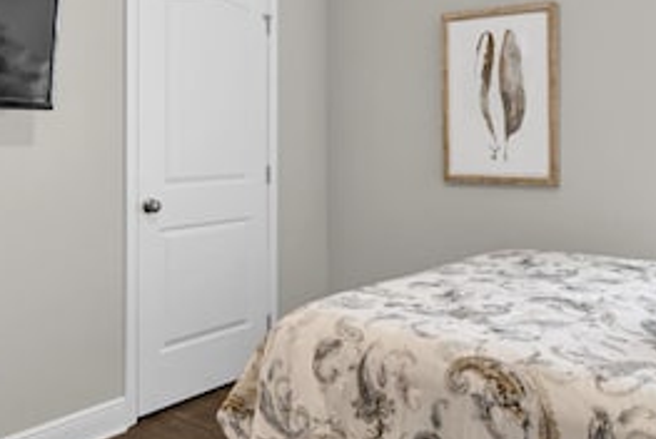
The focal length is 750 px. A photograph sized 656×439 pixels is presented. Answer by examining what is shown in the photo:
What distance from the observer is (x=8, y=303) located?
2.93 m

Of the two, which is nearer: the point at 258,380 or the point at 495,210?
the point at 258,380

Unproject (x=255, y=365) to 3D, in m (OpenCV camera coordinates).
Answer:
(-0.20, 0.40, 2.23)

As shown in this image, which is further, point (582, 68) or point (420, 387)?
point (582, 68)

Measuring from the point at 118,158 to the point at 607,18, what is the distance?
2220mm

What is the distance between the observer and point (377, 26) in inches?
157

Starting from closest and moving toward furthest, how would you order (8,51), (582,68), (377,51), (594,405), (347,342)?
(594,405) < (347,342) < (8,51) < (582,68) < (377,51)

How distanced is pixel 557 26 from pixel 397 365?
2.13 metres

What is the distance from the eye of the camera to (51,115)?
296cm

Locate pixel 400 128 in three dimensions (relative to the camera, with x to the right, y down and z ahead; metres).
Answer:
(0.39, -0.50, 3.98)

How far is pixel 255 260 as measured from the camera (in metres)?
3.96

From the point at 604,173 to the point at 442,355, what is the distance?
1.85m

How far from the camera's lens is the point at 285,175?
4.07 meters

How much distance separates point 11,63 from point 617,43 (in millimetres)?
2471

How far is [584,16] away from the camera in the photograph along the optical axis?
3.27 metres

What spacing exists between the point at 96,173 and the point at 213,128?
677 mm

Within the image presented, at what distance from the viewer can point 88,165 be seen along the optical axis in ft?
10.2

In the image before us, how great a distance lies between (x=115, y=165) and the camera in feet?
10.5

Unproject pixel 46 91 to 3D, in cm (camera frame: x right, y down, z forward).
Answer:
(-103, -48, 279)

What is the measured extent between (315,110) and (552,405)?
2.82 metres

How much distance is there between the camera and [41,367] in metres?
3.06

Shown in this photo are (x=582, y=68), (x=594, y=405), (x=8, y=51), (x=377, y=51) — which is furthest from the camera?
(x=377, y=51)

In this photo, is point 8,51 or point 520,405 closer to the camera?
point 520,405
